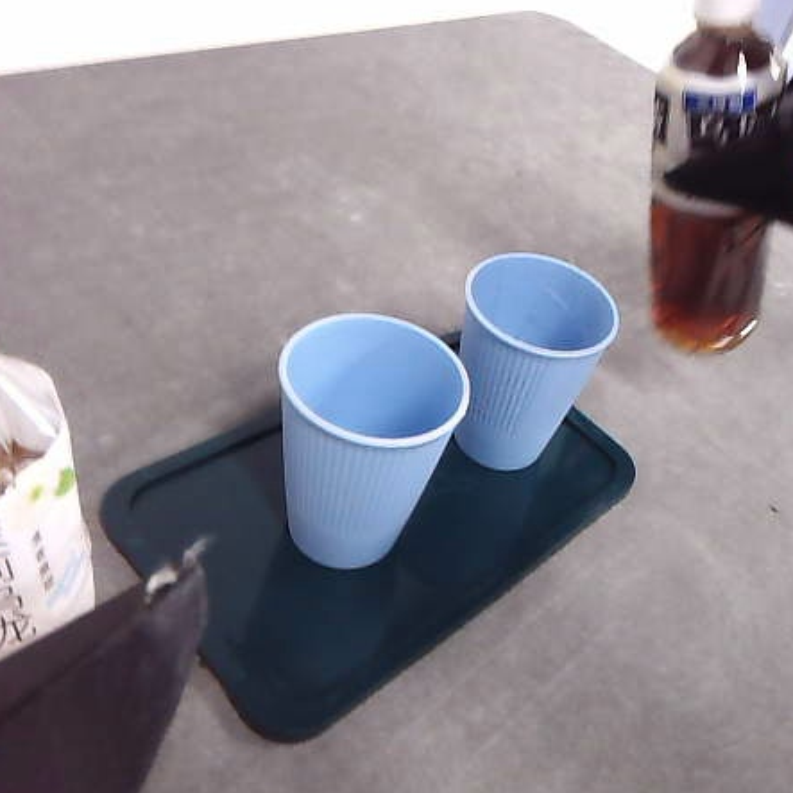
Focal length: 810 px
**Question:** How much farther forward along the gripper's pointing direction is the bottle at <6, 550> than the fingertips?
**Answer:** Roughly 0.085 meters.

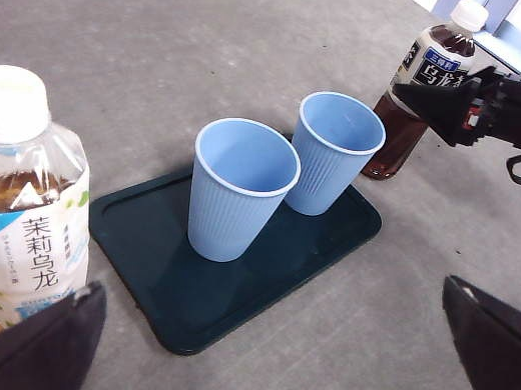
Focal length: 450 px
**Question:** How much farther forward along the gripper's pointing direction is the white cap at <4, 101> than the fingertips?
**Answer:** Roughly 0.073 meters.

